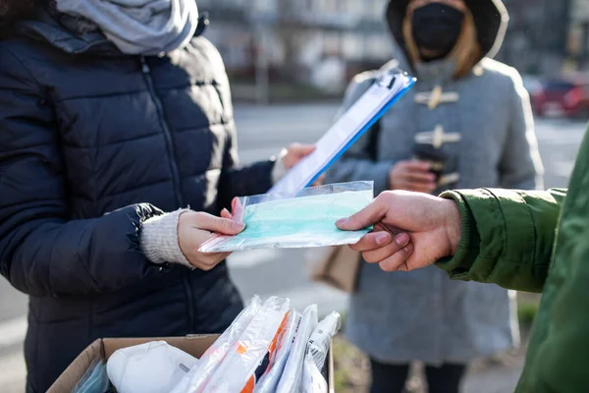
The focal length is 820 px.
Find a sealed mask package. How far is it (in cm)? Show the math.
Position in the image: (296, 219)
Opposite edges: (200, 247), (373, 197)
Span in pixels = √((373 - 200)² + (247 - 197)²) = 180 px
True span ≈ 21.7 cm
Distance = focal length × true span / span in pixels = 820 × 21.7 / 180 = 98.9 cm
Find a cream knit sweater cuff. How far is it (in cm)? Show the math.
Position in the image: (162, 239)
Opposite edges: (158, 215), (167, 261)
Span in pixels = √((167 - 158)² + (261 - 215)²) = 47 px
True span ≈ 5.9 cm
Distance = focal length × true span / span in pixels = 820 × 5.9 / 47 = 102.9 cm
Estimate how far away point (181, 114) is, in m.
1.190
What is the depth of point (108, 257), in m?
1.026
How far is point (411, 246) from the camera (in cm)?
109.0
